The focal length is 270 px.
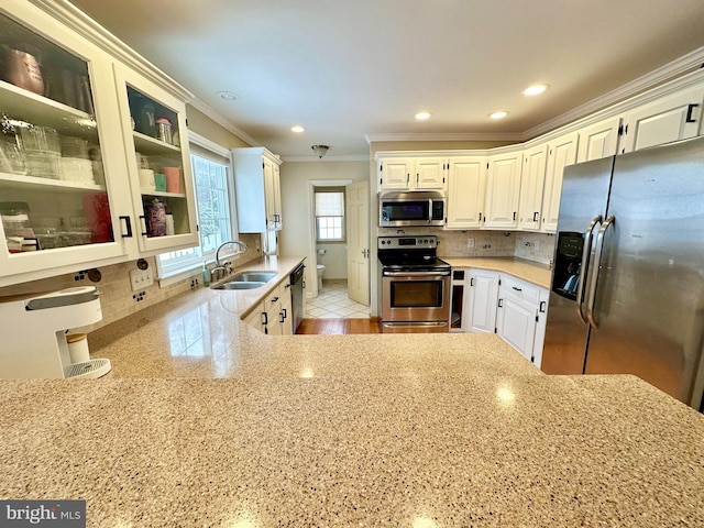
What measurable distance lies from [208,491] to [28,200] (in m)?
1.25

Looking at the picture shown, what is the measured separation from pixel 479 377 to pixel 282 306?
208cm

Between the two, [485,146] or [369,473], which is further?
[485,146]

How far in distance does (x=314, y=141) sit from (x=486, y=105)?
6.87 feet

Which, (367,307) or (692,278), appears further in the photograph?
(367,307)

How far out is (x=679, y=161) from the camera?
120cm

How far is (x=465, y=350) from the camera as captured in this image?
113 centimetres

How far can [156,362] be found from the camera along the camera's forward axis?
1.07m

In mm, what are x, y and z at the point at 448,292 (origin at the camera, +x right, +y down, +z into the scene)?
(1073, 313, 3018)

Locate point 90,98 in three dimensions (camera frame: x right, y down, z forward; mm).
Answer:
(-1040, -659, 1077)

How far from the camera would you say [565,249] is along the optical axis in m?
1.83

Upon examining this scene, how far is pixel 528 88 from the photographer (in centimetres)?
213

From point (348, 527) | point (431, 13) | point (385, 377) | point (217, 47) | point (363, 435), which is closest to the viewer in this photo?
point (348, 527)

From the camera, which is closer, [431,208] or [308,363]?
[308,363]

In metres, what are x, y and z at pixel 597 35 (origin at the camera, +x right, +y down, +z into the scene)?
(1.35, -1.26, 1.49)

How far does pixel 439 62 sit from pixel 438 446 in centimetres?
212

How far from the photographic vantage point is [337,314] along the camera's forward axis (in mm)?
4188

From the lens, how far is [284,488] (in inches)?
15.6

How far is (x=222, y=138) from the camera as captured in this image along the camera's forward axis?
277cm

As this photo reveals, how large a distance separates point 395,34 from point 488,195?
2195 mm

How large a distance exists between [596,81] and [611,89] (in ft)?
0.84

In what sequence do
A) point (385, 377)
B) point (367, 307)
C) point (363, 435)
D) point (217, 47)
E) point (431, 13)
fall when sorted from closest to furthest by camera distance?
point (363, 435)
point (385, 377)
point (431, 13)
point (217, 47)
point (367, 307)

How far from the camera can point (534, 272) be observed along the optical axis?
8.78 ft
